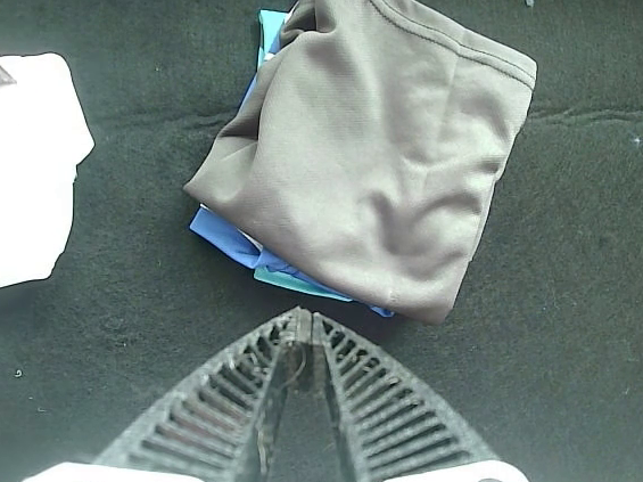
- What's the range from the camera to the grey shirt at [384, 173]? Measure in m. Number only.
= 0.298
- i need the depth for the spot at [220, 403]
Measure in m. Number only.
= 0.094
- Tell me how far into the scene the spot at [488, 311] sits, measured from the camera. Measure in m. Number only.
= 0.373
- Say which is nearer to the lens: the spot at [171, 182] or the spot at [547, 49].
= spot at [171, 182]
